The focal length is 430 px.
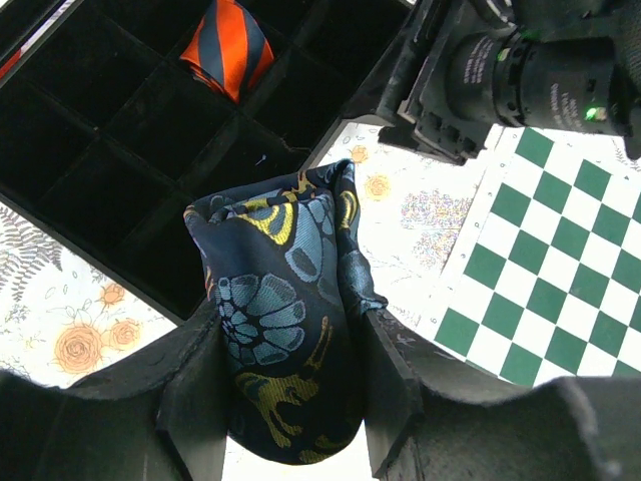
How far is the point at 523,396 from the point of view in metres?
0.042

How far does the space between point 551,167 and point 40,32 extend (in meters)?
0.507

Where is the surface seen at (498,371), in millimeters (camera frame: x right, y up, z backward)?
(175, -129, -429)

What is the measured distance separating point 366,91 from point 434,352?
27.2 centimetres

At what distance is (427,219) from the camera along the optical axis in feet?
1.463

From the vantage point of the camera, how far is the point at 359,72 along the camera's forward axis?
1.311 ft

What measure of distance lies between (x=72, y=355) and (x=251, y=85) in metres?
0.288

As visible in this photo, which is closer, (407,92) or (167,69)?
(407,92)

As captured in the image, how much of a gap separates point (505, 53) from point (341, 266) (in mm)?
190

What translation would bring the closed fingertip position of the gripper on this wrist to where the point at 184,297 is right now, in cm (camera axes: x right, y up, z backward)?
(-9.8, -2.4, -18.3)

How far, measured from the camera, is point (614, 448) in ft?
0.104

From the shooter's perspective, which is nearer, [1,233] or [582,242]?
[1,233]

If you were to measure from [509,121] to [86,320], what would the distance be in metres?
0.372

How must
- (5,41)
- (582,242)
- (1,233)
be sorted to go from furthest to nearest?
(582,242)
(1,233)
(5,41)

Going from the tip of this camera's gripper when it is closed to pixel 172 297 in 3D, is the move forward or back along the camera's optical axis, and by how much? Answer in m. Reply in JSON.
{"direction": "forward", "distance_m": 0.181}

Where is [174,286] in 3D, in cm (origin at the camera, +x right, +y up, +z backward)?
(-11.5, -3.6, -33.3)

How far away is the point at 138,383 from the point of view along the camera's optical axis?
6.9 centimetres

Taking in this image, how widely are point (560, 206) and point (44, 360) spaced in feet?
1.745

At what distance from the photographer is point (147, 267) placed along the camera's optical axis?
33.4cm

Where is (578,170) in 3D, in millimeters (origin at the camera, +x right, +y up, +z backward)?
(284, 77, -483)

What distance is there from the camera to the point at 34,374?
363mm

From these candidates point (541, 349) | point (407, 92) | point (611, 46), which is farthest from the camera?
point (541, 349)

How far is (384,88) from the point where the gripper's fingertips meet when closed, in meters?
0.198

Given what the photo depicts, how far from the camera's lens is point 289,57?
39.2 cm

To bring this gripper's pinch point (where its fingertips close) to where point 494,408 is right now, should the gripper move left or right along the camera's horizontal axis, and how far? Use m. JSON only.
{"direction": "right", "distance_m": 0.026}

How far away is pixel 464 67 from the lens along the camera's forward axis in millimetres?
266

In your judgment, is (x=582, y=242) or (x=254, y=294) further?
(x=582, y=242)
